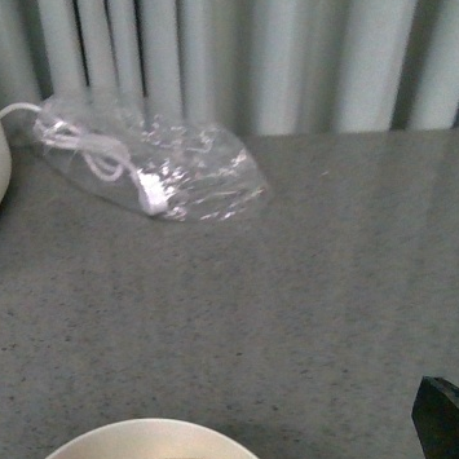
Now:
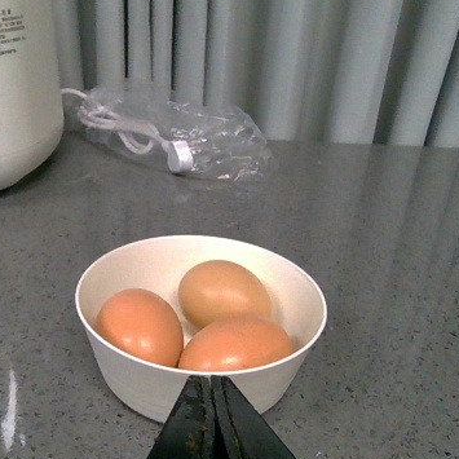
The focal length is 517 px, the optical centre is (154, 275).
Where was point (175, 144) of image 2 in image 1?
[145, 180]
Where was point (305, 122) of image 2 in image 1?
[307, 109]
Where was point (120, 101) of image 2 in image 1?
[82, 113]
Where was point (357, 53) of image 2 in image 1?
[367, 24]
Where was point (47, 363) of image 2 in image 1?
out of view
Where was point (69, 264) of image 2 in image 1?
[10, 403]
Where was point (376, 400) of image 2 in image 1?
out of view
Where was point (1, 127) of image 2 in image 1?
out of view
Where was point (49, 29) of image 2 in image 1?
out of view
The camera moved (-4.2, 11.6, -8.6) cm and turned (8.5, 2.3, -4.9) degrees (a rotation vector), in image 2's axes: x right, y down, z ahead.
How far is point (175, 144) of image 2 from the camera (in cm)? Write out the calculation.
In image 1: (145, 180)
Lens distortion: small
With the camera's turn undone = (145, 180) rotated by (-8.5, -2.3, 4.9) degrees = (129, 256)
Parallax in y = 256 - 144 = 112 px
Pixels from centre = 256 - 275 = -19 px
Depth = (focal length * move down - pixels from centre * move ahead) / parallax = (517 * 11.6 - (-19) * (-8.6)) / 112 = (5997.2 - 163.4) / 112 = 5833.8 / 112 = 52.1 cm
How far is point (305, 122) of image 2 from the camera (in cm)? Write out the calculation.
In image 1: (307, 109)
Lens distortion: small
With the camera's turn undone = (307, 109) rotated by (-8.5, -2.3, 4.9) degrees = (290, 204)
Parallax in y = 204 - 122 = 82 px
Pixels from centre = 204 - 275 = -71 px
Depth = (focal length * move down - pixels from centre * move ahead) / parallax = (517 * 11.6 - (-71) * (-8.6)) / 82 = (5997.2 - 610.6) / 82 = 5386.6 / 82 = 65.7 cm
